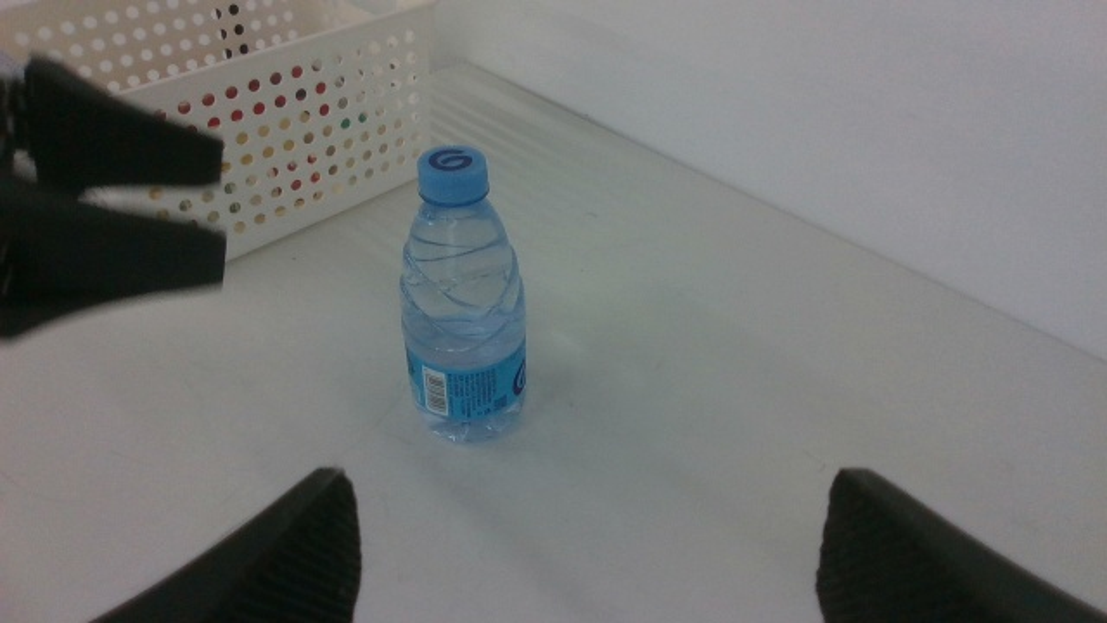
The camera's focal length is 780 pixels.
Input: Give me the depth of the dustbin @ (262, 104). (in cm)
Output: 50.3
Input: Please work out how wide the bottle @ (464, 301) is. (in cm)
Output: 6.1
Input: Looking at this photo, what's the depth of the bottle @ (464, 301) in cm?
Output: 37.3
